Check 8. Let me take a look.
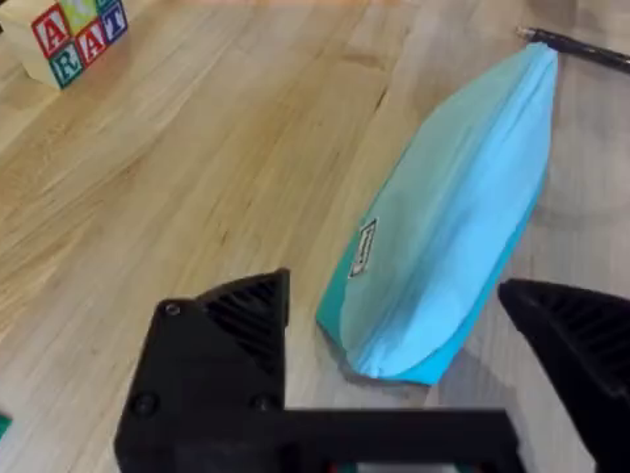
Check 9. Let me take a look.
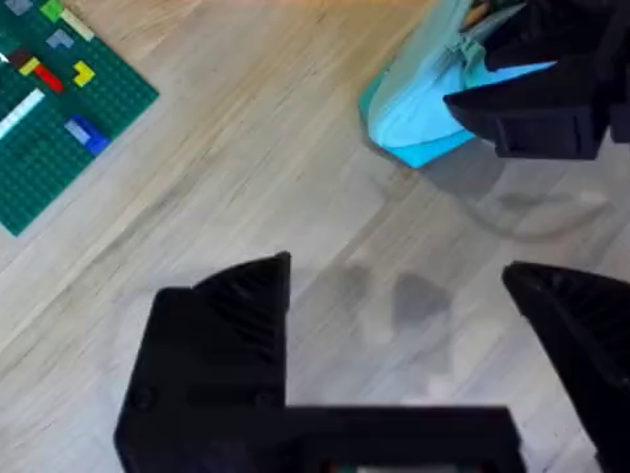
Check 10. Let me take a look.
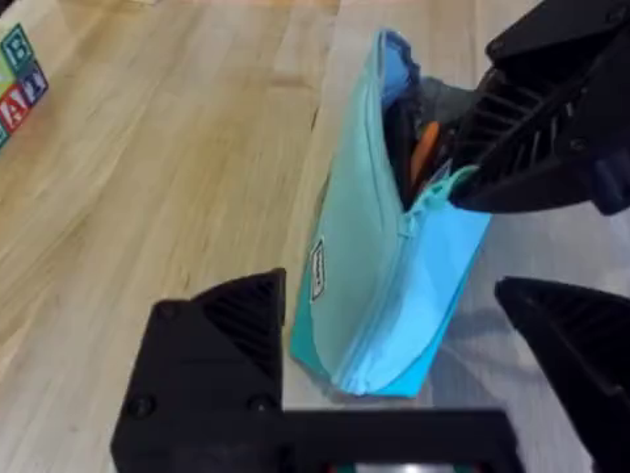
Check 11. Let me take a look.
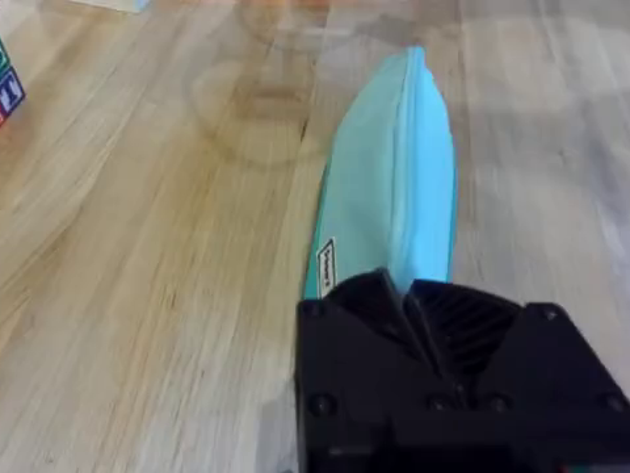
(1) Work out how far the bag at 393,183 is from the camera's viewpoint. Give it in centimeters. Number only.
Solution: 21.6
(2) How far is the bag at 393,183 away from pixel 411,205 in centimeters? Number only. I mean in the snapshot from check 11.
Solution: 1.4
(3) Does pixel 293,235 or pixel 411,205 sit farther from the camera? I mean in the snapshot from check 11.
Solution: pixel 293,235
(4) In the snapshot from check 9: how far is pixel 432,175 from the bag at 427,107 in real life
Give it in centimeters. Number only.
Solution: 7.2
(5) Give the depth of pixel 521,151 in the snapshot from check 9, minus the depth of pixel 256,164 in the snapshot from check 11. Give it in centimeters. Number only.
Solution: -9.2
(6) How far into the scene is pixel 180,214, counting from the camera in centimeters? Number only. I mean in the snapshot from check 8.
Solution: 31.4
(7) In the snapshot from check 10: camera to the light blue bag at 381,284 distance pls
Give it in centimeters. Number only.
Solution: 21.4
